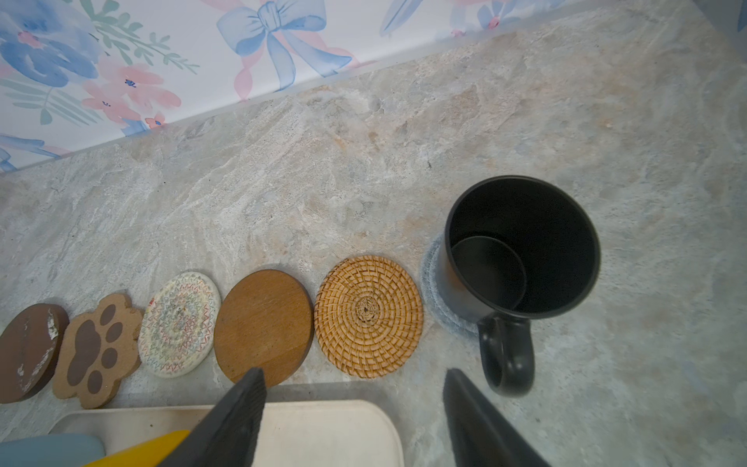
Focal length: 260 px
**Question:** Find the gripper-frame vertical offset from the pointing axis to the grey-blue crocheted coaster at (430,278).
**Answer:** The gripper should go 61 millimeters down.

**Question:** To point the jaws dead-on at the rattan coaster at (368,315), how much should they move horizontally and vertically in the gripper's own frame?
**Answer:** Move the gripper 16 millimeters right and 92 millimeters down.

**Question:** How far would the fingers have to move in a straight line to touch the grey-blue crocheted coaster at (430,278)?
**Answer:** 171 millimeters away.

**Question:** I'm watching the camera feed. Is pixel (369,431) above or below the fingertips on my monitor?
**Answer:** Pixel (369,431) appears below the fingertips in the 2D image.

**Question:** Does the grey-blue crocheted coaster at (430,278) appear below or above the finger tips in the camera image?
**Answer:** The grey-blue crocheted coaster at (430,278) appears above the finger tips in the camera image.

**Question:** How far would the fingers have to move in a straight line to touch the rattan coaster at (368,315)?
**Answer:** 160 millimeters away.

